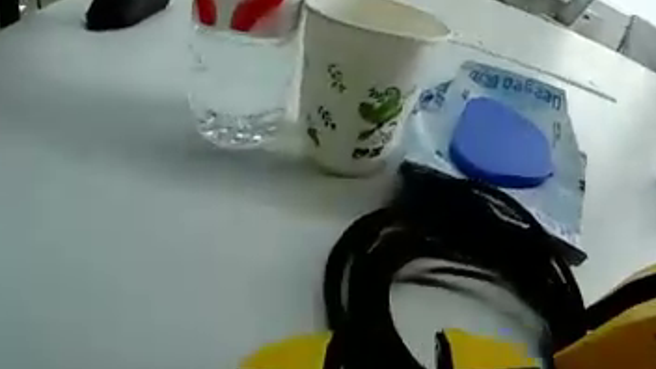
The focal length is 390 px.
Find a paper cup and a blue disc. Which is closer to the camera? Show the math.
Paper cup: pixel (368, 41), depth ≈ 15.3 cm
Blue disc: pixel (500, 150), depth ≈ 25.0 cm
Comparison: 15.3 < 25.0
Closer: paper cup
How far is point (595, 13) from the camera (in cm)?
321.0
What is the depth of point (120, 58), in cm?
23.7
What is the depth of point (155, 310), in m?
0.113
